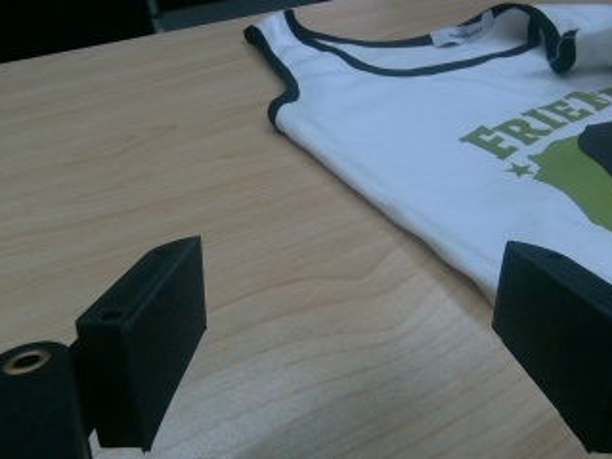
- Find the depth of point [542, 341].
- roughly 3.2 inches
- If you measured from the camera, how much farther would point [599, 155] be than point [249, 410]?
- roughly 3.1 inches
- Point [492, 241] is how far from the camera?
- roughly 6.4 inches
- In this picture, how far from the camera is point [255, 98]?
- roughly 11.1 inches
- Along the viewing direction, how far away is point [287, 119]?
- roughly 9.3 inches
- Using depth, how far is point [492, 241] from point [249, 410]?
- roughly 4.3 inches
- How far away from the viewer does point [10, 167] sit?
- roughly 9.3 inches
